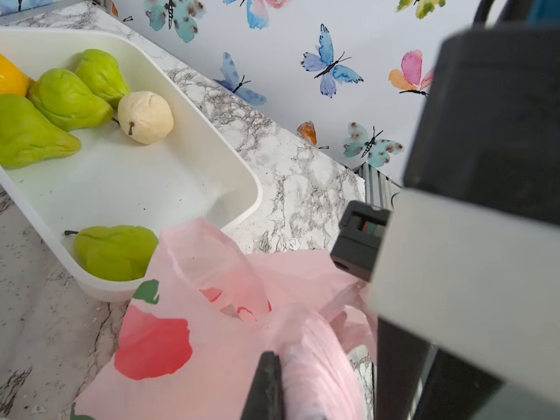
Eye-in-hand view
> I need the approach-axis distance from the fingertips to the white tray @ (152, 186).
About 30.3cm.
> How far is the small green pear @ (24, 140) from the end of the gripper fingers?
About 35.3cm.
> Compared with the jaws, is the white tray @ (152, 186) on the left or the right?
Left.
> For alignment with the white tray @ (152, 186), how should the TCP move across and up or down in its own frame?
17.3cm left, 7.3cm down.
